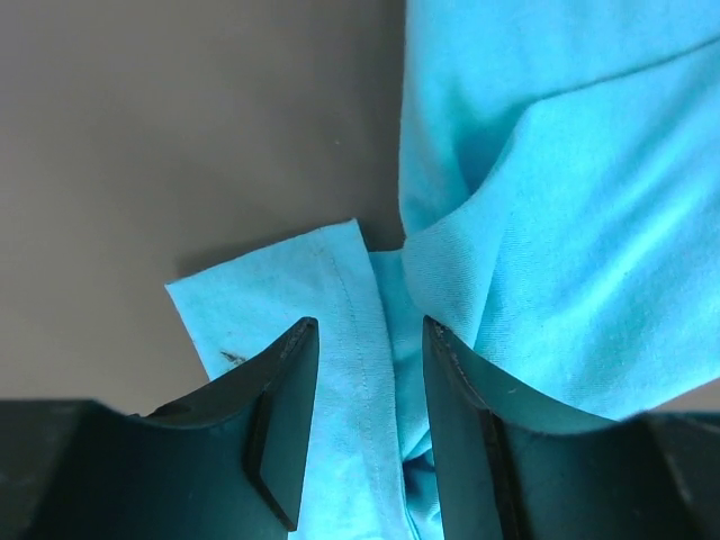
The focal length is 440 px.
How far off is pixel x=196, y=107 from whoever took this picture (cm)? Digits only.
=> 14.9
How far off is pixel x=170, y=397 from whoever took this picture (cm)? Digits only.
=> 18.7
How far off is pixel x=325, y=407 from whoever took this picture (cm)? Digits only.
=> 17.0
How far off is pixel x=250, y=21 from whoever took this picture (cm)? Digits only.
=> 14.0
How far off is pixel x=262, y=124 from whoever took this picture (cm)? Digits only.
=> 15.0
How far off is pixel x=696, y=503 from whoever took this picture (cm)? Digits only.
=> 2.9
